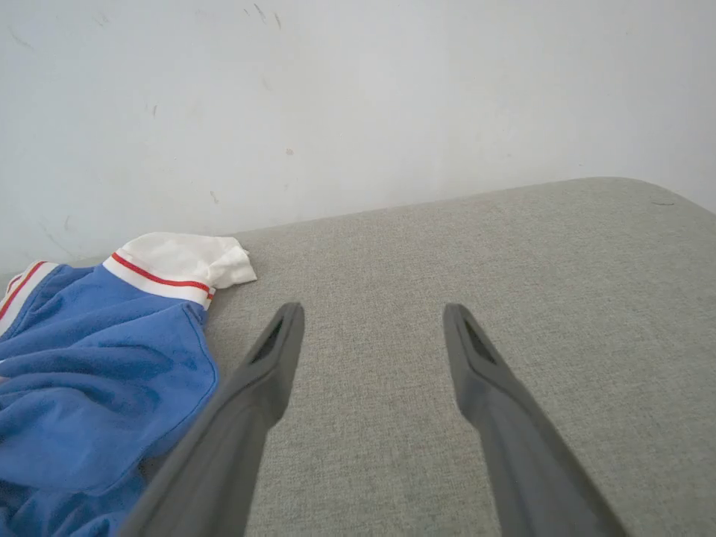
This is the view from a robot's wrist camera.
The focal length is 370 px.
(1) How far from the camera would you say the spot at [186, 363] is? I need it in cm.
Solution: I'd say 22.3 cm.
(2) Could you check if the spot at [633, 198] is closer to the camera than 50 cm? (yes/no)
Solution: yes
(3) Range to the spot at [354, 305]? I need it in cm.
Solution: It's roughly 26.8 cm from the lens.
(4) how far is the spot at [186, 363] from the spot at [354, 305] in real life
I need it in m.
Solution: About 0.113 m.
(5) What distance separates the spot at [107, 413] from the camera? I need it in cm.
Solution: Its depth is about 18.7 cm.
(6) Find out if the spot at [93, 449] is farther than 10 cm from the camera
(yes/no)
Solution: yes
